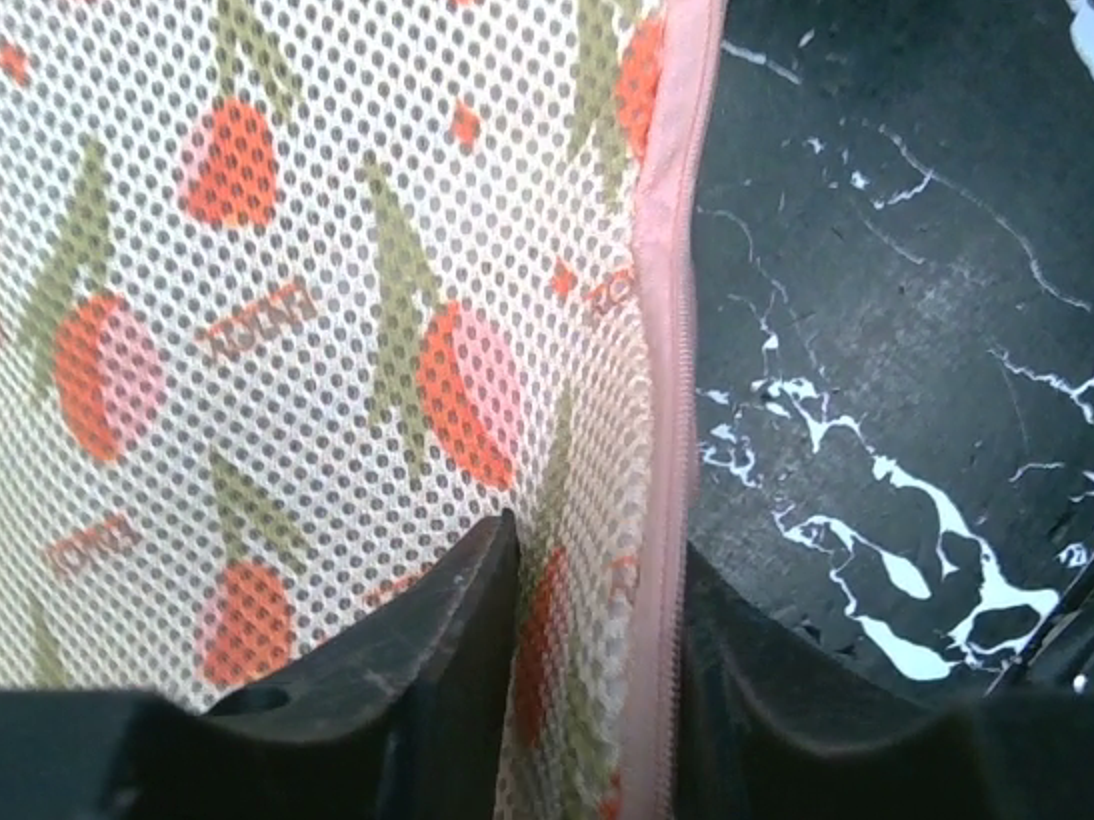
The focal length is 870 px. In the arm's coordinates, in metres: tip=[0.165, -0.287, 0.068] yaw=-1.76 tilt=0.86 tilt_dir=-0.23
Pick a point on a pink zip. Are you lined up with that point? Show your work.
Pink zip: pixel (659, 217)
Going straight down, the gripper lands at: (581, 545)
Error right in the picture ≈ 0.011 m
Error up in the picture ≈ 0.052 m
Picture right, in the arm's axes = (cos(yaw), sin(yaw)) = (cos(-1.76), sin(-1.76)) = (-0.188, -0.982)
Picture up, in the arm's axes = (-sin(yaw), cos(yaw)) = (0.982, -0.188)
Move = error right · picture right + error up · picture up = 0.011 · (-0.188, -0.982) + 0.052 · (0.982, -0.188) = (0.049, -0.021) m
New position = tip + move = (0.165, -0.287) + (0.049, -0.021) = (0.214, -0.308) m
Length of the move = √(0.049² + (-0.021)²) = 0.053 m
Lined up (within 0.02 m)? 0.053 ≥ 0.02, so no
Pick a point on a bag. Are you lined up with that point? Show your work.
Bag: pixel (293, 177)
Going straight down, the gripper lands at: (581, 545)
Error right in the picture ≈ -0.049 m
Error up in the picture ≈ 0.062 m
Picture right, in the arm's axes = (cos(yaw), sin(yaw)) = (cos(-1.76), sin(-1.76)) = (-0.188, -0.982)
Picture up, in the arm's axes = (-sin(yaw), cos(yaw)) = (0.982, -0.188)
Move = error right · picture right + error up · picture up = -0.049 · (-0.188, -0.982) + 0.062 · (0.982, -0.188) = (0.070, 0.036) m
New position = tip + move = (0.165, -0.287) + (0.070, 0.036) = (0.235, -0.251) m
Length of the move = √(0.070² + 0.036²) = 0.079 m
Lined up (within 0.02 m)? 0.079 ≥ 0.02, so no
